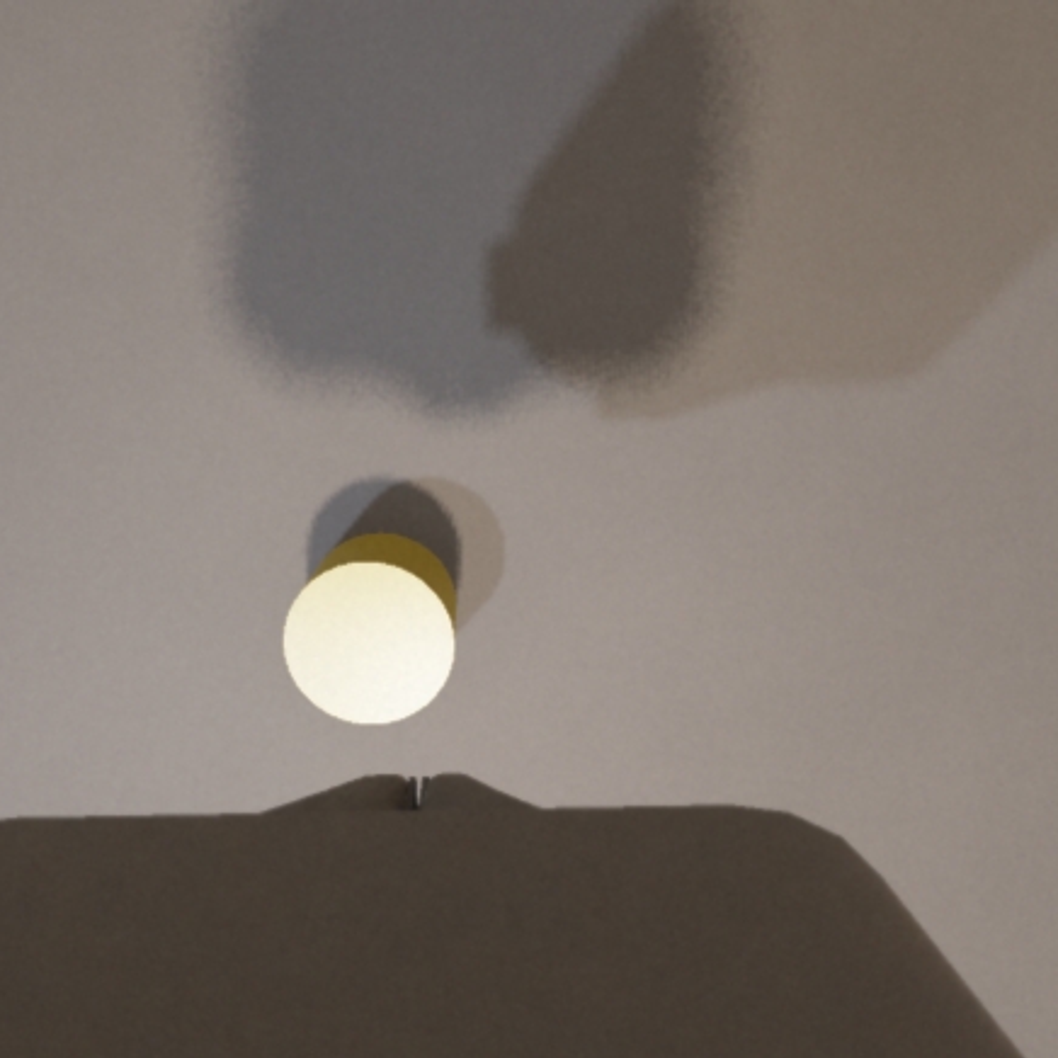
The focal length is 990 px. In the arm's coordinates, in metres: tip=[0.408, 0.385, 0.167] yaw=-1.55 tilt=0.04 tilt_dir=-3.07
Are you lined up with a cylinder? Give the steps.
Cylinder: pixel (372, 629)
Spot straight below the gripper: (439, 639)
Gap right in the picture ~ -0.015 m
Gap up in the picture ~ 0.002 m
Picture right, in the arm's axes = (cos(yaw), sin(yaw)) = (cos(-1.55), sin(-1.55)) = (0.021, -1.000)
Picture up, in the arm's axes = (-sin(yaw), cos(yaw)) = (1.000, 0.021)
Move = gap right * picture right + gap up * picture up = -0.015 * (0.021, -1.000) + 0.002 * (1.000, 0.021) = (0.002, 0.015) m
Goal = tip + move = (0.408, 0.385) + (0.002, 0.015) = (0.410, 0.400) m
Distance to move = sqrt(0.002**2 + 0.015**2) = 0.015 m
Lined up (within 0.02 m)? 0.015 < 0.02, so yes
